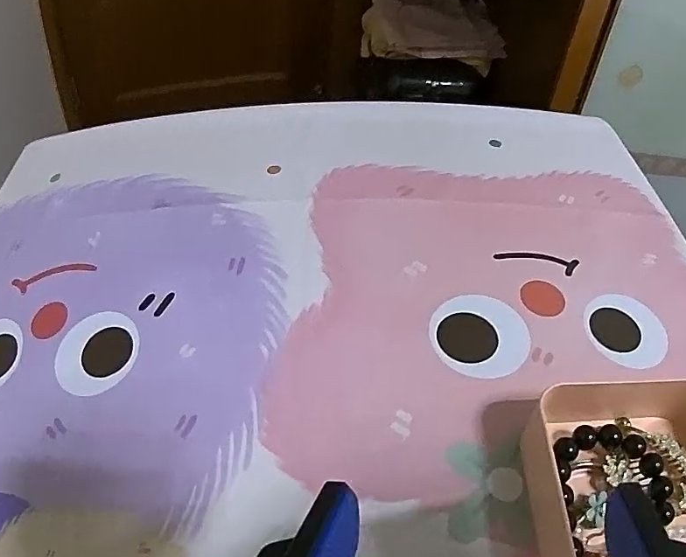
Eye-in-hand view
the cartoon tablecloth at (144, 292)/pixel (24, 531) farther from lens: The cartoon tablecloth at (144, 292)
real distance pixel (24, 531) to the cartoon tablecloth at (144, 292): 18.7 centimeters
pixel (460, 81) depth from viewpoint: 115.4 centimeters
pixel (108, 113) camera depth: 156.2 centimeters
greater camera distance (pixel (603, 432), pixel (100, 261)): Pixel (100, 261)
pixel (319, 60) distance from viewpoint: 153.0 centimeters
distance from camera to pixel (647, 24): 80.0 centimeters
